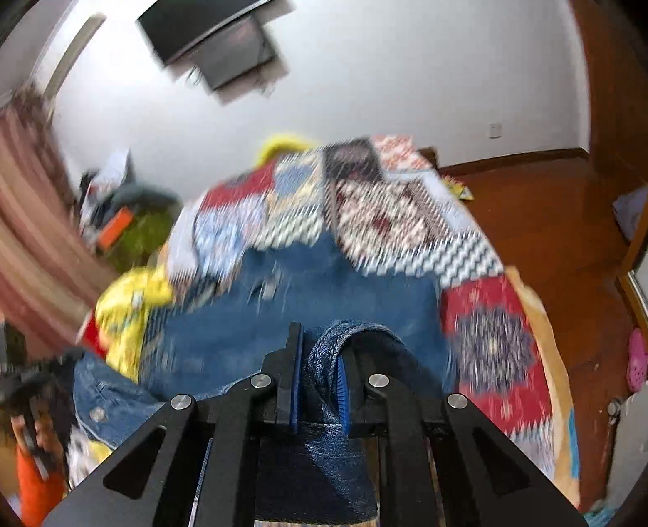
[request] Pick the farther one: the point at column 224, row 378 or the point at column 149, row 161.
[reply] the point at column 149, row 161
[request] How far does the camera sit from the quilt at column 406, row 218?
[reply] about 20.1 in
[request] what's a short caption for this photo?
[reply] gripper holding denim clothing over a bed
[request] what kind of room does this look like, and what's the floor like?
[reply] it looks like a bedroom with a shiny reddish-brown floor.
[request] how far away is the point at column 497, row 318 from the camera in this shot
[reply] about 10.4 in
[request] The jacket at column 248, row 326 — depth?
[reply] about 15.1 in
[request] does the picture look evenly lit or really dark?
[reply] it's fairly evenly lit, and the pale wall looks bright.
